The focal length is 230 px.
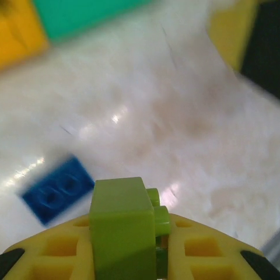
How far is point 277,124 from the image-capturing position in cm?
26.0

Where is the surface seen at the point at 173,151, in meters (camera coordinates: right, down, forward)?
(0.031, 0.011, 0.218)

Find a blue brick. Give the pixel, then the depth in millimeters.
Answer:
(58,190), 165 millimeters

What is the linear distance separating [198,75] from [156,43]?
2.05 inches

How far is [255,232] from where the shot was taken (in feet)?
0.82

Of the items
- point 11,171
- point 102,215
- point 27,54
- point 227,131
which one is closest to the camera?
point 102,215

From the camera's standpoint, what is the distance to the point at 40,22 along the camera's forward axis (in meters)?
0.14

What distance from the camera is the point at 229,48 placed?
12.1 cm

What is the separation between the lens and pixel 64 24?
15.2 cm

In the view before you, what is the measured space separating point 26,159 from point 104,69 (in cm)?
9.9

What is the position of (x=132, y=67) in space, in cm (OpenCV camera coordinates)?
(-0.7, -6.5, 20.6)

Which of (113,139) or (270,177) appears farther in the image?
(270,177)

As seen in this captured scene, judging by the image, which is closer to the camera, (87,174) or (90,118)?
(87,174)

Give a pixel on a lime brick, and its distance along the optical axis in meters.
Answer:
(122,225), 0.060 meters

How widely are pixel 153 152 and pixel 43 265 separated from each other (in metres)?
0.16

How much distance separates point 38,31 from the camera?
0.14m

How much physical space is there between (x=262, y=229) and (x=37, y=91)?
0.870 ft

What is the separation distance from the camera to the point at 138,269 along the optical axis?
0.06 m

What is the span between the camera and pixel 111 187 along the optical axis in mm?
79
